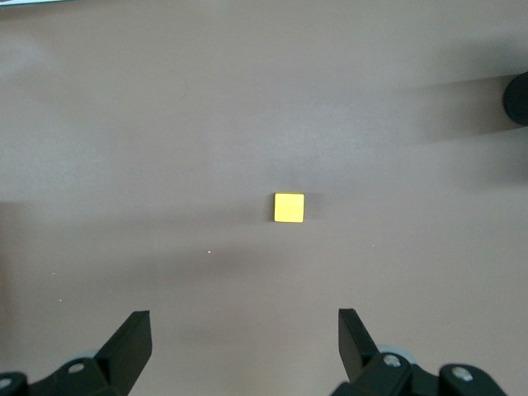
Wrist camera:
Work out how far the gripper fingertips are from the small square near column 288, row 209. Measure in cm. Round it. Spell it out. thirty-nine centimetres
